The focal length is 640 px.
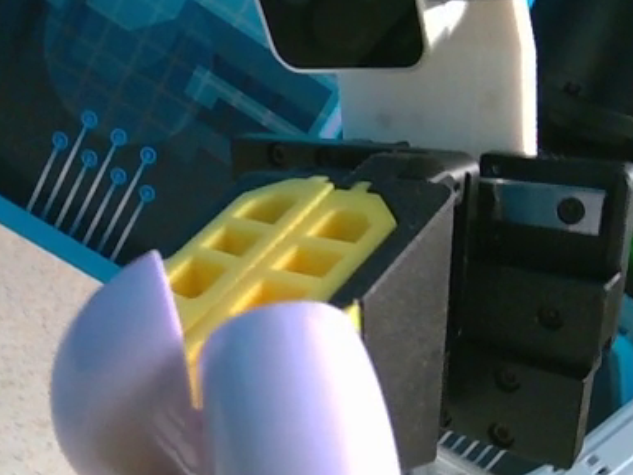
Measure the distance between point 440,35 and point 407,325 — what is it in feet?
0.21

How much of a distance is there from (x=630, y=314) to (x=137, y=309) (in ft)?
2.50

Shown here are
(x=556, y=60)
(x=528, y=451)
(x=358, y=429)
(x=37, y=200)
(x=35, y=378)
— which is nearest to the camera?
(x=358, y=429)

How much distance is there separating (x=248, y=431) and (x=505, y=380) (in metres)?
0.09

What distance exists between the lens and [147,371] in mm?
77

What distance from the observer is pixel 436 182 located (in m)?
0.13

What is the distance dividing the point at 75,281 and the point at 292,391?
64.7 cm

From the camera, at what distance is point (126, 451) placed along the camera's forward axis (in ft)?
0.26

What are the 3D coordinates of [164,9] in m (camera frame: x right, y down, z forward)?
(-0.155, -0.230, 0.669)

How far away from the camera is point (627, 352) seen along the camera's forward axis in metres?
0.75

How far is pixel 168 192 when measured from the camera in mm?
727

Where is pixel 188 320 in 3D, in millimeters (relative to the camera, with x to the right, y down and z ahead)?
(-22, 14, 109)

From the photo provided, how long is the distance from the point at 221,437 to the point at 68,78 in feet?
2.31

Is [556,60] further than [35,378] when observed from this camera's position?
No

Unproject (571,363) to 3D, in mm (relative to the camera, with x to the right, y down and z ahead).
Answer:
(56, 28, 138)

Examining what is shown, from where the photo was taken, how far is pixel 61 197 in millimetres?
738

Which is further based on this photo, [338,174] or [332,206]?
[338,174]

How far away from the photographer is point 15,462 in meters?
0.44

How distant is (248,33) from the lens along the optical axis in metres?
0.67

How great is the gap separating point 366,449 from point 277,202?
77mm

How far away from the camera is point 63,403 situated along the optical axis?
8.0 centimetres

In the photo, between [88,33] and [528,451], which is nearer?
[528,451]

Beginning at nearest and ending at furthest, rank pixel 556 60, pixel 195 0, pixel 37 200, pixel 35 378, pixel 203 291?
1. pixel 203 291
2. pixel 556 60
3. pixel 35 378
4. pixel 195 0
5. pixel 37 200
